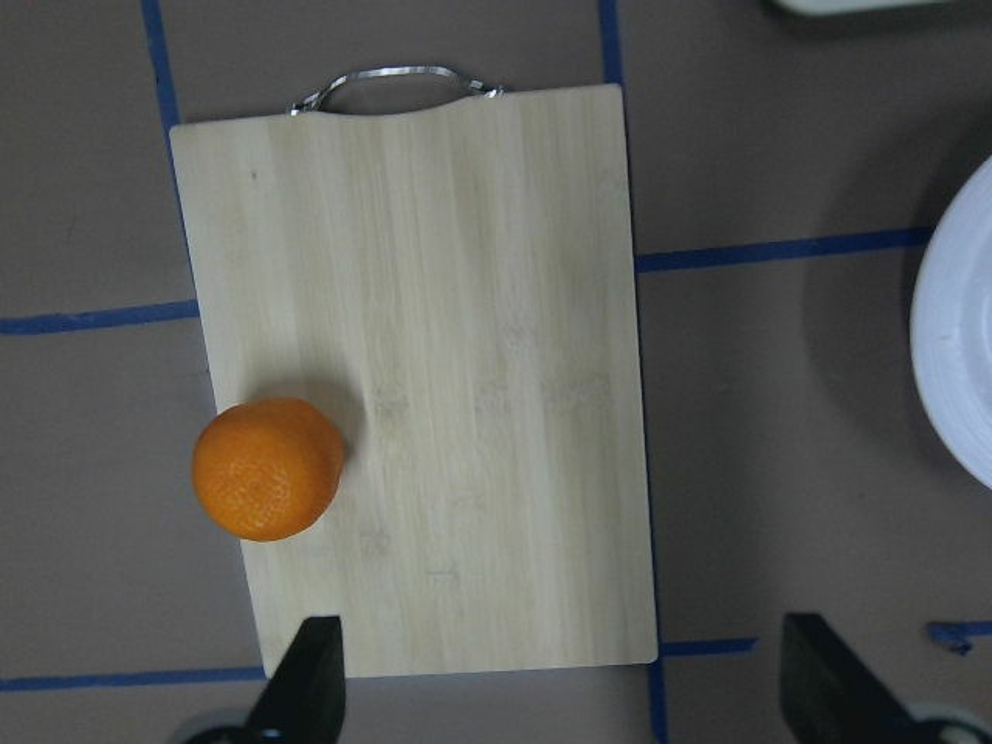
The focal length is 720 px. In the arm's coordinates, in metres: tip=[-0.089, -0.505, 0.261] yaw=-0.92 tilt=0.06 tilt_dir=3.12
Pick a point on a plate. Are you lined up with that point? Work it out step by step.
Plate: pixel (952, 301)
Spot straight below the gripper: (541, 403)
Error right in the image ≈ 0.209 m
Error up in the image ≈ 0.056 m
Image right, in the arm's axes = (cos(yaw), sin(yaw)) = (cos(-0.92), sin(-0.92)) = (0.606, -0.796)
Image up, in the arm's axes = (-sin(yaw), cos(yaw)) = (0.796, 0.606)
Move = error right · image right + error up · image up = 0.209 · (0.606, -0.796) + 0.056 · (0.796, 0.606) = (0.171, -0.132) m
New position = tip + move = (-0.089, -0.505) + (0.171, -0.132) = (0.082, -0.637) m
Distance to move = √(0.171² + (-0.132)²) = 0.216 m
Lined up (within 0.02 m)? 0.216 ≥ 0.02, so no
